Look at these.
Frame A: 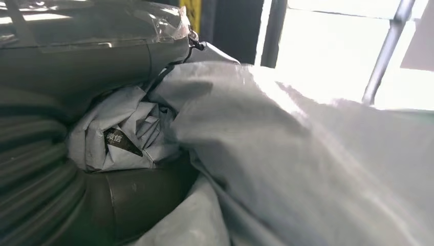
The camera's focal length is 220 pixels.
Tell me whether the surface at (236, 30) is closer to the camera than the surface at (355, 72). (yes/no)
Yes
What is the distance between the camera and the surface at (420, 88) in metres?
2.14 m
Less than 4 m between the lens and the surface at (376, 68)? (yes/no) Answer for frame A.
Yes
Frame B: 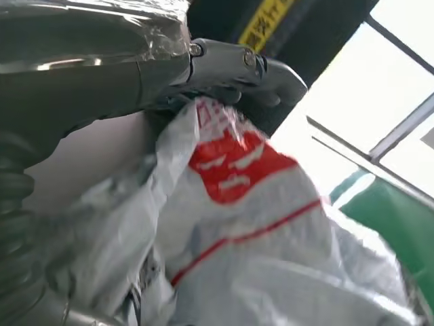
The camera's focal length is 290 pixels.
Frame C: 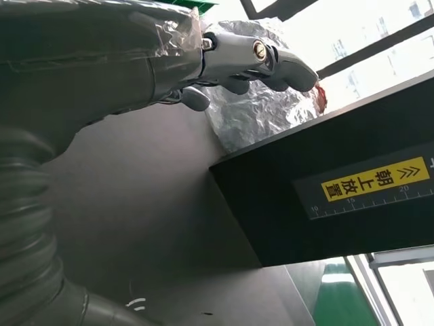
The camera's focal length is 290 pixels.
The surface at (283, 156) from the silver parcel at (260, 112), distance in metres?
0.13 m
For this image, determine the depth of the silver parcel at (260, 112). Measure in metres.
0.40 m
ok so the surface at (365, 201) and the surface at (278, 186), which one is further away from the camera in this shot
The surface at (278, 186)
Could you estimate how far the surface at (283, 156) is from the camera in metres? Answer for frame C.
0.29 m
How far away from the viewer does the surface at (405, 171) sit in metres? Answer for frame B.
2.55 m
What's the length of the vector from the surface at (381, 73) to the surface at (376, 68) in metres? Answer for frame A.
0.07 m
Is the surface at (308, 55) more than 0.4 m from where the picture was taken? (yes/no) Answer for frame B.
No
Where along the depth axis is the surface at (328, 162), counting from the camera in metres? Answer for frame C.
0.27 m
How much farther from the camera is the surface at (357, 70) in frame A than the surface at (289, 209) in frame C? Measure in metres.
1.87 m
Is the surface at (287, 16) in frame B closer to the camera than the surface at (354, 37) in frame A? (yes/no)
Yes
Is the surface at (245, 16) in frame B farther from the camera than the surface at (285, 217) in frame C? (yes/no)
No
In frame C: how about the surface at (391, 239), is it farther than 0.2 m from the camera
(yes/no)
Yes
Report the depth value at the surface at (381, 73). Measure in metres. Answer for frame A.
2.14 m
